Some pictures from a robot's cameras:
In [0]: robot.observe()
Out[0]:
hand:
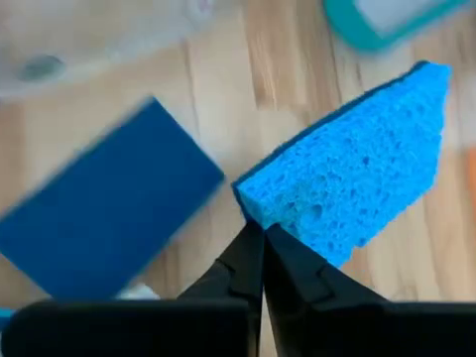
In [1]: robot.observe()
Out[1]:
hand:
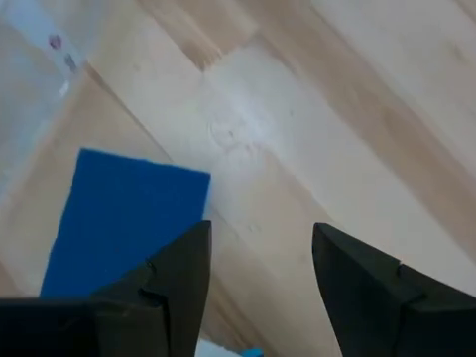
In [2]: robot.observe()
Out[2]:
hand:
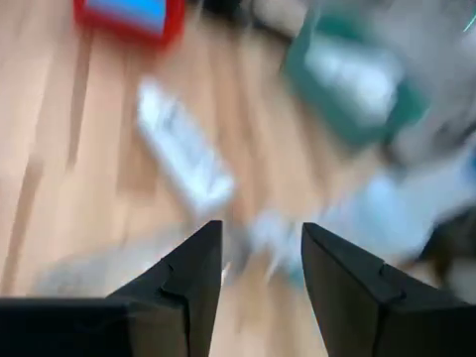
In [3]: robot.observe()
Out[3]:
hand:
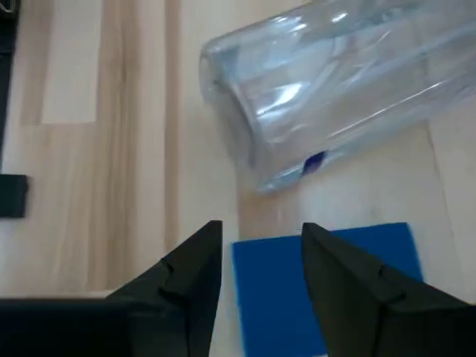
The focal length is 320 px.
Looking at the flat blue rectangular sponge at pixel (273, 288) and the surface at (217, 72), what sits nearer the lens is the surface at (217, 72).
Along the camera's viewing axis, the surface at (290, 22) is 15.0 centimetres out.
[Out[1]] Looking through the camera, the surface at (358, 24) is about 19.5 centimetres away.
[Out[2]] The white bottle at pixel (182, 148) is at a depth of 39.0 centimetres.
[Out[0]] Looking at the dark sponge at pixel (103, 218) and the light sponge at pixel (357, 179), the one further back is the dark sponge.
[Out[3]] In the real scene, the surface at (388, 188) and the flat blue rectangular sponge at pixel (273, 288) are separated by 9.8 centimetres, point to point.
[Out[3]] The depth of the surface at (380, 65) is 15.2 centimetres.
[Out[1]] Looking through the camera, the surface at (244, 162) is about 17.3 centimetres away.
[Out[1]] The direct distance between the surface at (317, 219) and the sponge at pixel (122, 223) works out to 9.9 centimetres.
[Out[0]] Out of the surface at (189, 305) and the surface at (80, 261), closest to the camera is the surface at (189, 305).
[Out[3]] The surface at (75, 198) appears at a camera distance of 18.8 centimetres.
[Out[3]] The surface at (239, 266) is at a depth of 17.9 centimetres.
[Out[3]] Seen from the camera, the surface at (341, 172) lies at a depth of 20.7 centimetres.
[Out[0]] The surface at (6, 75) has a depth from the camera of 16.0 centimetres.
